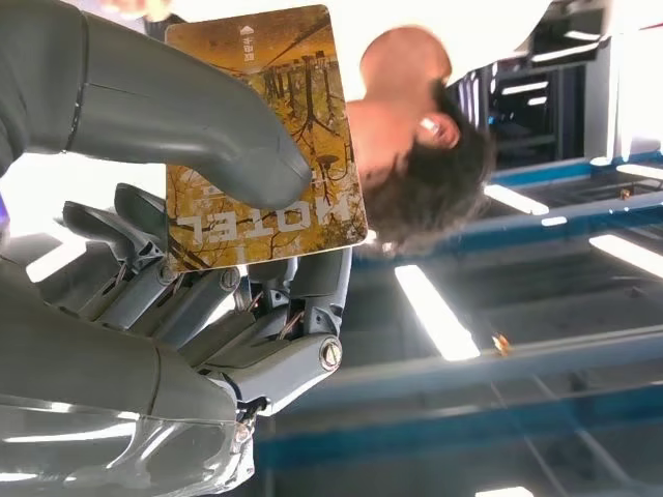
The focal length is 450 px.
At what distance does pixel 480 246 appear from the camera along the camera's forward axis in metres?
3.99

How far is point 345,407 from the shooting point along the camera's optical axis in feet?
8.08

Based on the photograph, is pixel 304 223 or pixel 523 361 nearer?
pixel 304 223

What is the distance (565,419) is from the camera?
2.27m

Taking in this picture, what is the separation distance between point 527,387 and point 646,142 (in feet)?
13.28

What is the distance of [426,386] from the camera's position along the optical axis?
2.43 m

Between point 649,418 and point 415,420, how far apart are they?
1116 millimetres

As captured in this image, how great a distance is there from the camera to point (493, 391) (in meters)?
2.43

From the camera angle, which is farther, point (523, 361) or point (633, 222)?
point (633, 222)

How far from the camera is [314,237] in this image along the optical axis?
12.8 cm

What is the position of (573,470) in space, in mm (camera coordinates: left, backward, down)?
(-1088, -2069, 1005)

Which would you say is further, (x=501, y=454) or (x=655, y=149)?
(x=655, y=149)

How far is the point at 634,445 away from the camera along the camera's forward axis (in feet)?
7.01

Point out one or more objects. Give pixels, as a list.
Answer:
- yellow-brown card (313, 107)

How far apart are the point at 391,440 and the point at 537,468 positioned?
0.67 m

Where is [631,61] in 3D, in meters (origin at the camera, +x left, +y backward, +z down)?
(-3.058, -4.790, -1.916)

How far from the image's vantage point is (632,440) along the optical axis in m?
2.17

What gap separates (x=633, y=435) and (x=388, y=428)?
44.82 inches
